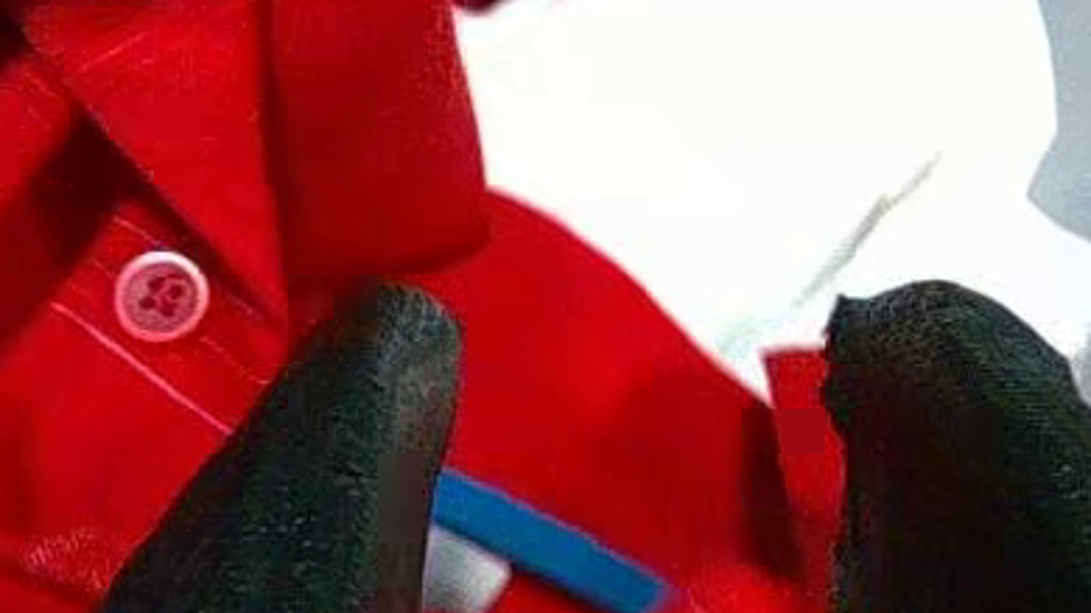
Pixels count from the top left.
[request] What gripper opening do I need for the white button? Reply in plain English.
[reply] I'd put it at 0.4 inches.
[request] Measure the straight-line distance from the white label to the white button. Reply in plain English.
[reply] I get 2.1 inches.
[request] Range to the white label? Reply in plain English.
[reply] Looks like 5.3 inches.
